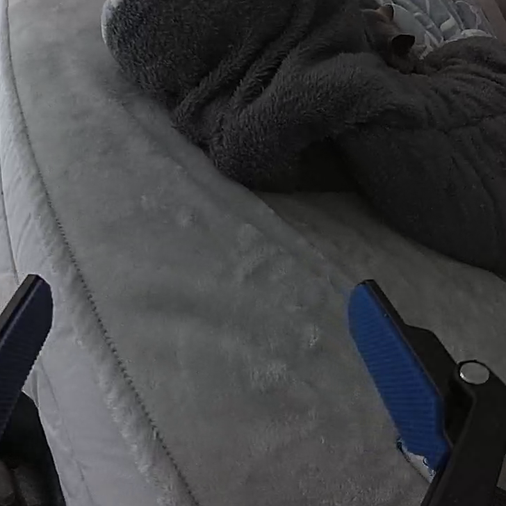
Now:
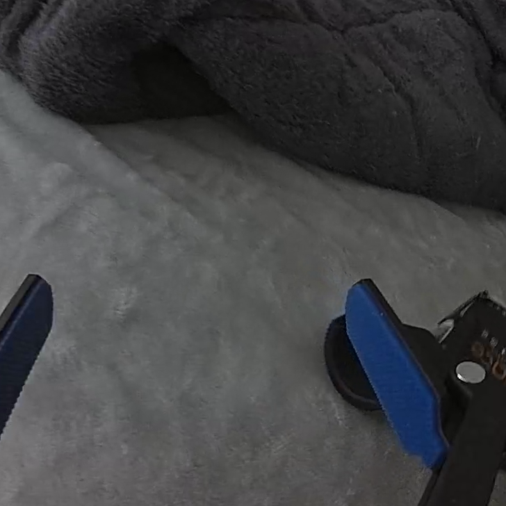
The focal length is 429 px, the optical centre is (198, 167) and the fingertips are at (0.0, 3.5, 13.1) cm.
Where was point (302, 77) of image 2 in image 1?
[426, 175]
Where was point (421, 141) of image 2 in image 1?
[498, 230]
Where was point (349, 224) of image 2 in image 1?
[443, 289]
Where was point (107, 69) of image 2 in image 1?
[292, 154]
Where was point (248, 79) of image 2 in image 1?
[392, 175]
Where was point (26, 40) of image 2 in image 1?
[213, 113]
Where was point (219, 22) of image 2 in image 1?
[380, 129]
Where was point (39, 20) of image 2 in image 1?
[232, 99]
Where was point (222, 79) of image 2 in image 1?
[372, 172]
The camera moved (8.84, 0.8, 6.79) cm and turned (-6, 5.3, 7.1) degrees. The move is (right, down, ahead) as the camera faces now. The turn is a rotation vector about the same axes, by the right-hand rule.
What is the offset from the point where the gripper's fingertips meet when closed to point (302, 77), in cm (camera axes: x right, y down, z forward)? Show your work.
In image 1: (426, 175)
Lens distortion: too large to triangulate
Depth by eye: about 25.7 cm
Right of the camera: about 6.4 cm
Down from the camera: about -5.6 cm
Offset = (right, down, depth) - fingertips = (6.4, -5.6, 25.7) - (0.0, 3.5, 13.1) = (6.4, -9.1, 12.6) cm
Between the fingers? no
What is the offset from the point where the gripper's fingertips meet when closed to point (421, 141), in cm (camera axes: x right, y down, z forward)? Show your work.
In image 1: (498, 230)
Lens distortion: too large to triangulate
Depth by eye: about 29.6 cm
Right of the camera: about 17.1 cm
Down from the camera: about -2.0 cm
Offset = (right, down, depth) - fingertips = (17.1, -2.0, 29.6) - (0.0, 3.5, 13.1) = (17.1, -5.5, 16.5) cm
Between the fingers? no
